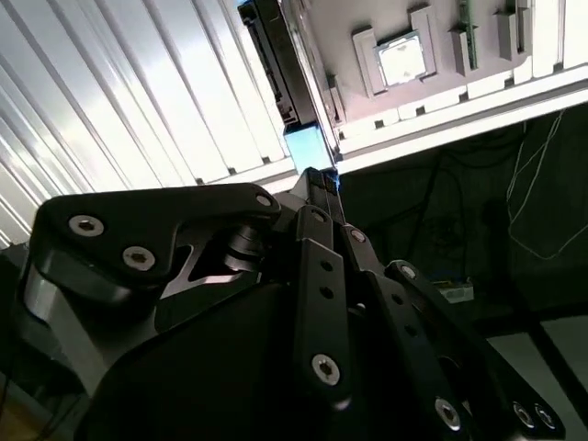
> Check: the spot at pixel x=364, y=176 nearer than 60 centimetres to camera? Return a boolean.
False
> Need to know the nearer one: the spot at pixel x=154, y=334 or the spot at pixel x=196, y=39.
The spot at pixel x=154, y=334
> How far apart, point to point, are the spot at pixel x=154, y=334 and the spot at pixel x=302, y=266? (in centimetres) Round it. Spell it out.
Four centimetres
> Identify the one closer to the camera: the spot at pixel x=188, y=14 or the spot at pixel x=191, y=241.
The spot at pixel x=191, y=241
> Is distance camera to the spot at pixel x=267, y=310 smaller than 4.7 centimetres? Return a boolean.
False
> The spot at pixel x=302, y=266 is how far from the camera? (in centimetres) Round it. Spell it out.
Nine centimetres
